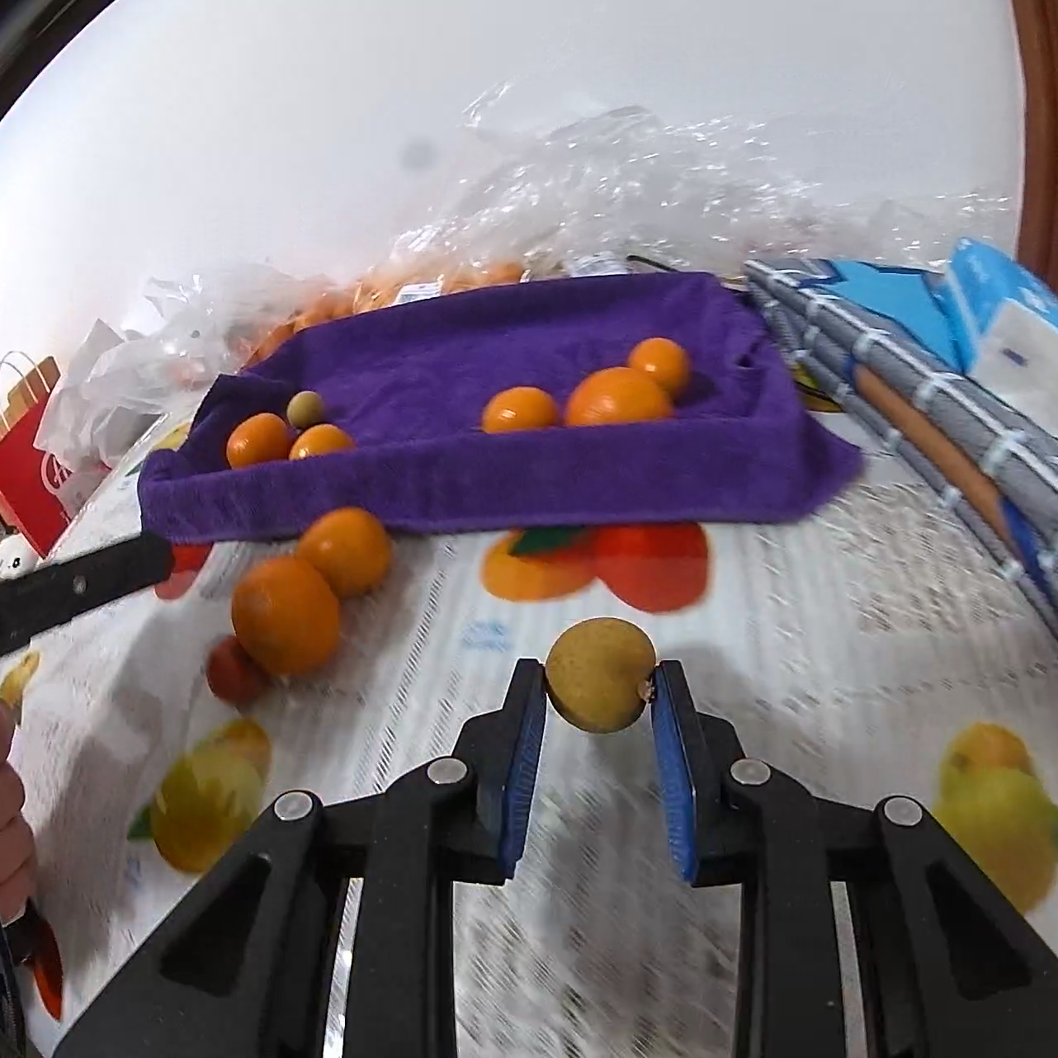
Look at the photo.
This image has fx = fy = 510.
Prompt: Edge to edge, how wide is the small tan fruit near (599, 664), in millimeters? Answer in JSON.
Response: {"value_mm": 24}

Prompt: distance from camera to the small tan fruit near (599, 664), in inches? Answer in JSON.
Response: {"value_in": 4.4}

